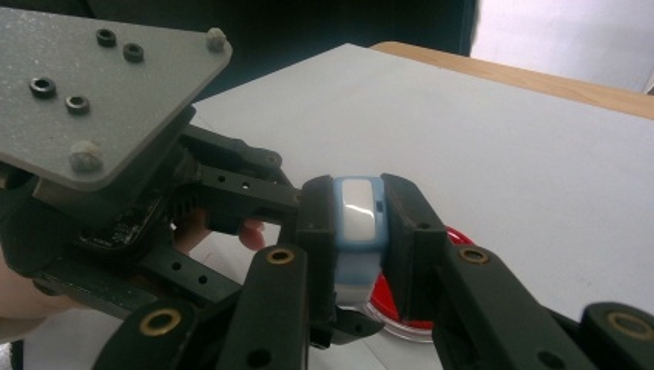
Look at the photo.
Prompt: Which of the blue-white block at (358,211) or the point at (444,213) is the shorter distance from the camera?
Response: The blue-white block at (358,211).

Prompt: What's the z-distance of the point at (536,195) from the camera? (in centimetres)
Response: I'd say 25.2 cm.

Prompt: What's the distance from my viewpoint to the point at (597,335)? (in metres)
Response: About 0.053 m from the camera.

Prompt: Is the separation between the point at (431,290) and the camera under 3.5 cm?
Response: no

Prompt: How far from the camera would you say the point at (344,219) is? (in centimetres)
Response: Somewhere near 8.8 cm.

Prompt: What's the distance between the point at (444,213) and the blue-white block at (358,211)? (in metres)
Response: It comes to 0.181 m.

